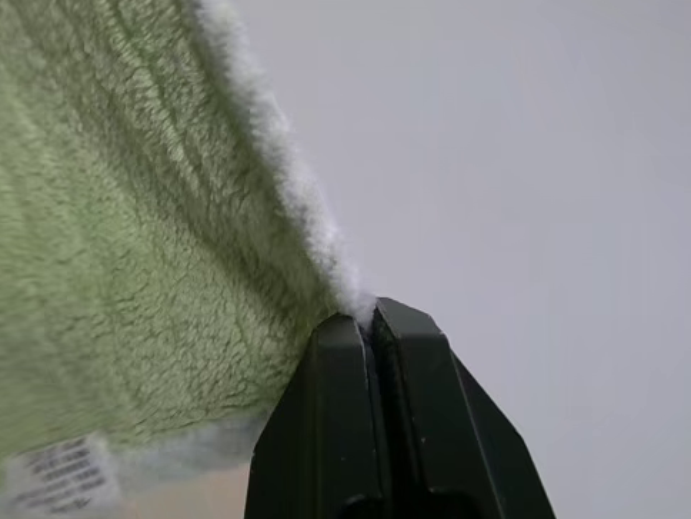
<question>Which would the camera see as farther away: the small white label at (60, 473) or the surface at (496, 485)?</question>
<answer>The small white label at (60, 473)</answer>
<question>am i right that the surface at (336, 391) is further from camera than the surface at (66, 472)
Yes or no?</question>
<answer>No</answer>
<question>Depth of the surface at (180, 167) from the viewer? I need it in centimetres.</question>
<answer>About 9.4 cm</answer>
<question>i need the depth for the surface at (536, 475)
I need it in centimetres.</question>
<answer>About 6.5 cm</answer>
